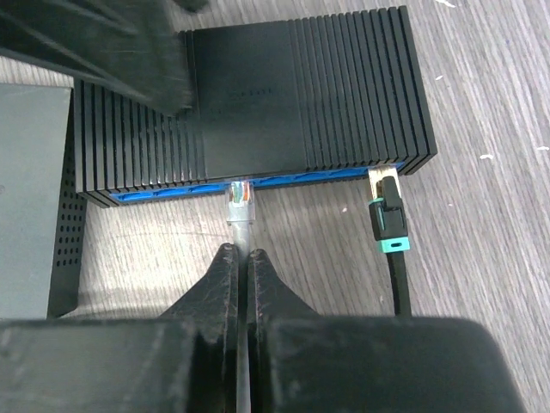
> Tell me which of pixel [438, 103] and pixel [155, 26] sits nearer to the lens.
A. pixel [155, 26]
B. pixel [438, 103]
A.
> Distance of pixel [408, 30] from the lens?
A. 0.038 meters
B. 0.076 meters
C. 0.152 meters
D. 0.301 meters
C.
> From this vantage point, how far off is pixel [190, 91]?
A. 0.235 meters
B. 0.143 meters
B.
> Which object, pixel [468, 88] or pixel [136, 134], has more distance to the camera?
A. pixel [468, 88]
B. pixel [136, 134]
A.
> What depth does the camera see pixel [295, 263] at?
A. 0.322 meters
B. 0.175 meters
B.
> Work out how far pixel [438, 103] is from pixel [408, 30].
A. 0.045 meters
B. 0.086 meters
A.
